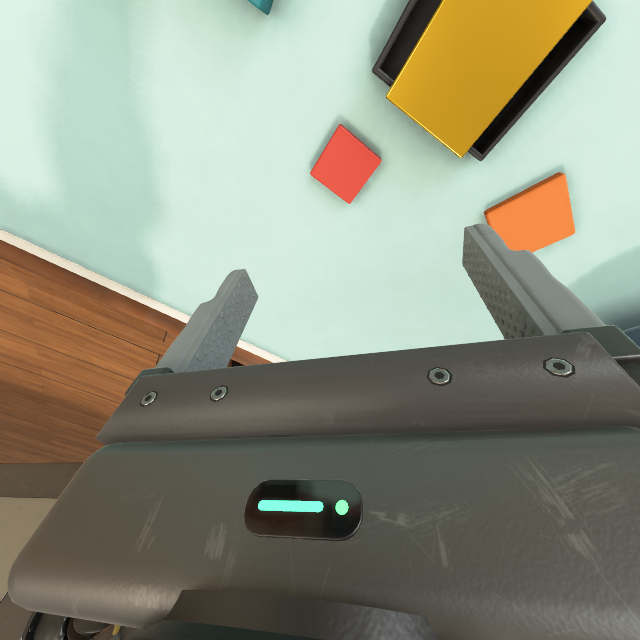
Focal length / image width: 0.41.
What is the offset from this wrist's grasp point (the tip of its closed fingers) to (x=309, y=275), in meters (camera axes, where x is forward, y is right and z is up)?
(0.251, -0.030, 0.034)

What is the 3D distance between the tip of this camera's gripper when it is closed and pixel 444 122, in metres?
0.201

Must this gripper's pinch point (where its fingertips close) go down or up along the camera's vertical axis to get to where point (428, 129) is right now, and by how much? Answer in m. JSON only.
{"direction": "up", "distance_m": 0.142}

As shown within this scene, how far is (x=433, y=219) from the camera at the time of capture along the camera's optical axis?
1.096 feet

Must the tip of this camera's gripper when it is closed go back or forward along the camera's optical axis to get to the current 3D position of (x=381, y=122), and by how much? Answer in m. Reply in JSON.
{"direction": "forward", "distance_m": 0.130}

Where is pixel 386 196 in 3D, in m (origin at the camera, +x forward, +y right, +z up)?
(0.323, 0.075, 0.140)

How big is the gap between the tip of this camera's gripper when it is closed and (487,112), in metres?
0.218

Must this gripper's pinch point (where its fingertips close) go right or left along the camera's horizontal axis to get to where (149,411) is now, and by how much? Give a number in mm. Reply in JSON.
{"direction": "left", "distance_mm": 57}

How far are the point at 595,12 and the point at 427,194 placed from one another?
16.0 centimetres

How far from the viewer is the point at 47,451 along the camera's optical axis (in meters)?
2.902

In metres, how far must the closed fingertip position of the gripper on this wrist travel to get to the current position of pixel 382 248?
0.232

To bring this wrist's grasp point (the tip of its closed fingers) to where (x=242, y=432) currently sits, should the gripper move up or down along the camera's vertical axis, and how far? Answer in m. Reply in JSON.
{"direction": "down", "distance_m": 0.052}

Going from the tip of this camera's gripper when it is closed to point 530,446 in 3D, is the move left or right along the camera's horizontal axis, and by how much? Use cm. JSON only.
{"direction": "right", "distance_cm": 1.7}

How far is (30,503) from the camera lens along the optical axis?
1.562ft

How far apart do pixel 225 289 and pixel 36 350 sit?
7.965 ft

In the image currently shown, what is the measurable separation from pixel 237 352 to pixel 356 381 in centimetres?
50.1

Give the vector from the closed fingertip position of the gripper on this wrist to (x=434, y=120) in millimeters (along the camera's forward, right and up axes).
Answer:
(101, 86, 147)

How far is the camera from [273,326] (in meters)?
0.470

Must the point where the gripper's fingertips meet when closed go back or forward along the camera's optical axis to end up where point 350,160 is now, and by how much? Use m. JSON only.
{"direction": "forward", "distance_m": 0.145}

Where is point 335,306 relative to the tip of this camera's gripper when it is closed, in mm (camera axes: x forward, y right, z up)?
(281, 8, -8)
